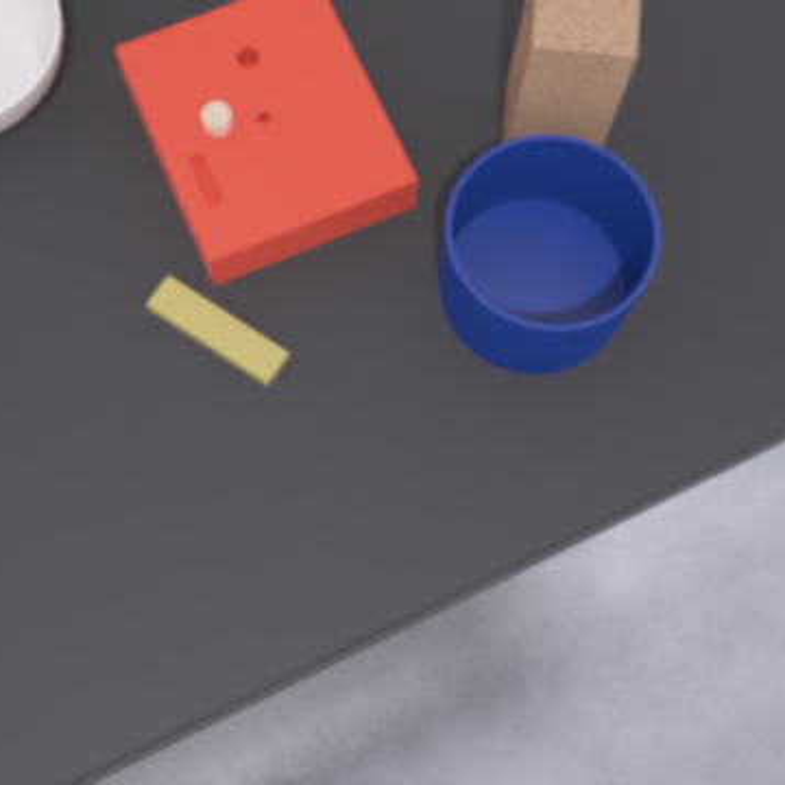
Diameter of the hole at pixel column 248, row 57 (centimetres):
1.0
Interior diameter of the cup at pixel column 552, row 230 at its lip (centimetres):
7.7
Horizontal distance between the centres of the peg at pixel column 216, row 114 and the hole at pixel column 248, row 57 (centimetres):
3.4
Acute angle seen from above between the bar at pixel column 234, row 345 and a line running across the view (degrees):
33
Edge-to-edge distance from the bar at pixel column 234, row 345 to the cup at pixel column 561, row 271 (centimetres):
6.7
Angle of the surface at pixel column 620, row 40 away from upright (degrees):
89
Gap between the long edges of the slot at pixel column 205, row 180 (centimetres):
0.7
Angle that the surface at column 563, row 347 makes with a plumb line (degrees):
1
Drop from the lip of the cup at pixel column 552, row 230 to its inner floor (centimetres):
4.9
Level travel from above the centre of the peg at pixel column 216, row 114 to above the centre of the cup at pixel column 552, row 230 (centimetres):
14.6
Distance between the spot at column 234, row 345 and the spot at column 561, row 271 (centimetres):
13.9
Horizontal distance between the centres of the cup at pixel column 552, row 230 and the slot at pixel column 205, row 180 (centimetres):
14.1
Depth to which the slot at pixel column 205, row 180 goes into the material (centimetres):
0.6
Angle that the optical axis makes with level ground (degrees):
72
